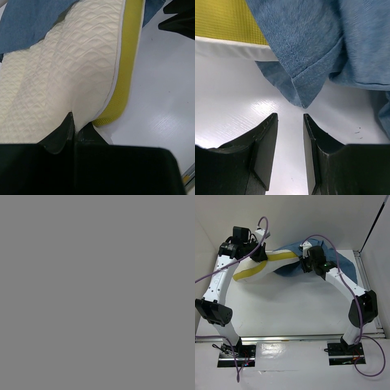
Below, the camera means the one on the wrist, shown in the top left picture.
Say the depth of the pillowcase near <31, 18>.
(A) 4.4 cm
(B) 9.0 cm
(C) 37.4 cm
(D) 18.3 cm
(C)
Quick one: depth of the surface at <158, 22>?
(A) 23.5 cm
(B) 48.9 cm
(B)
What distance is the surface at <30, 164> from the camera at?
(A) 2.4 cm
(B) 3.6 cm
(B)
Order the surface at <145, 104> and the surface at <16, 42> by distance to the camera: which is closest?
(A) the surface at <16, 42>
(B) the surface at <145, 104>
(A)
